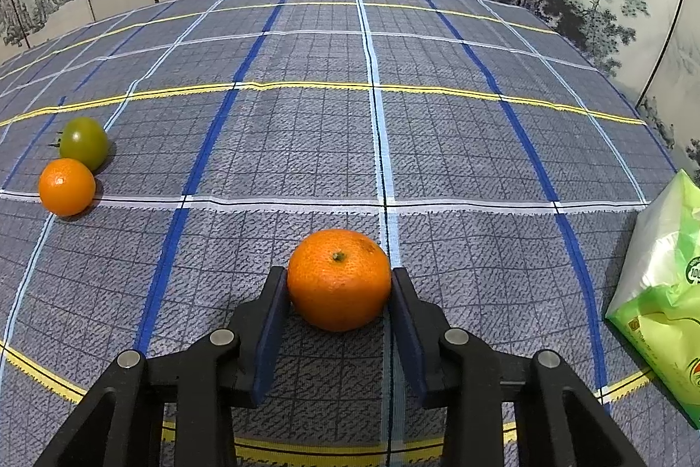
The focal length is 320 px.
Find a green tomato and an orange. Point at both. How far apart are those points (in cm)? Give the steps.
Green tomato: pixel (84, 142), depth ≈ 15.0 cm
Orange: pixel (339, 279), depth ≈ 10.0 cm
Offset across the image ≈ 16.8 cm
Depth offset = 15.0 - 10.0 = 5.0 cm
Total distance = √(offset across the image² + depth offset²) = √(16.8² + 5.0²) = 17.5 cm
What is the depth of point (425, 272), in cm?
13.1
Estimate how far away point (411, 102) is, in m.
0.209
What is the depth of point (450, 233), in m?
0.144
